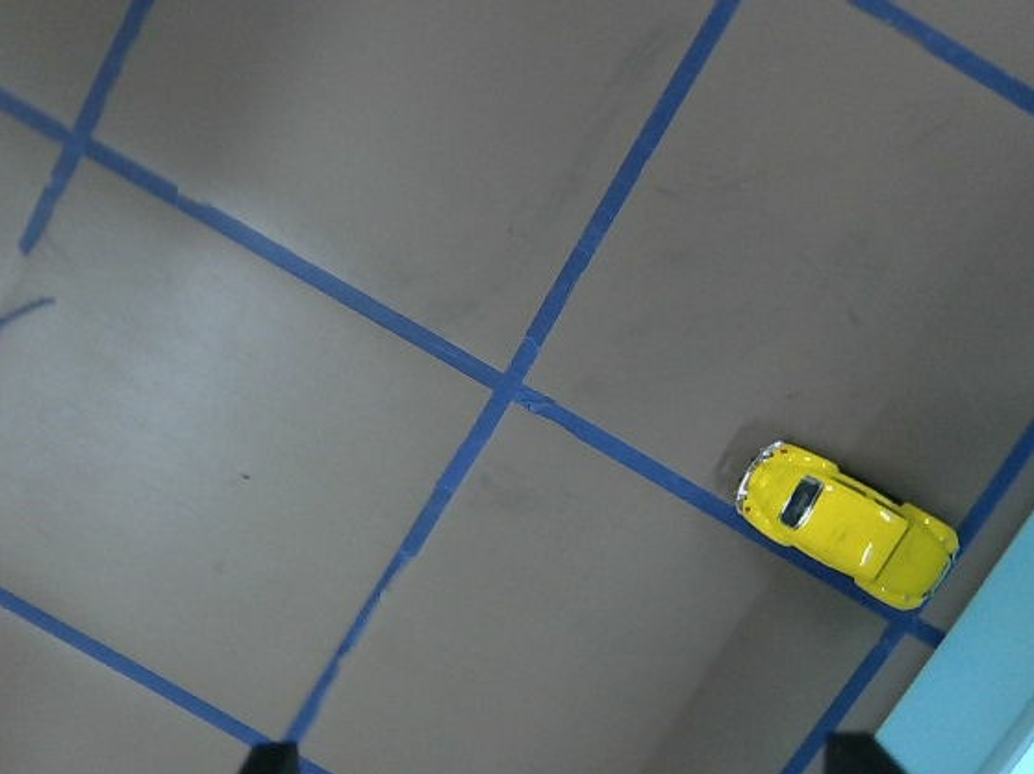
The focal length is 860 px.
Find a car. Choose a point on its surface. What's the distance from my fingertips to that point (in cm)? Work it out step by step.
Where the fingertips would meet: pixel (558, 760), depth ≈ 16.0 cm
Car: pixel (882, 541), depth ≈ 40.3 cm
Ahead = object depth - fingertip depth = 40.3 - 16.0 = 24.3 cm
Right of the fingertips ≈ 16.9 cm
Down from the fingertips ≈ -1.1 cm
Straight-line distance = √(ahead² + right² + down²) = √(24.3² + 16.9² + (-1.1)²) = 29.6 cm
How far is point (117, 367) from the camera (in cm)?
44.4
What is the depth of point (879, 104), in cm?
40.6
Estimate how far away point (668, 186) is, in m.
0.416
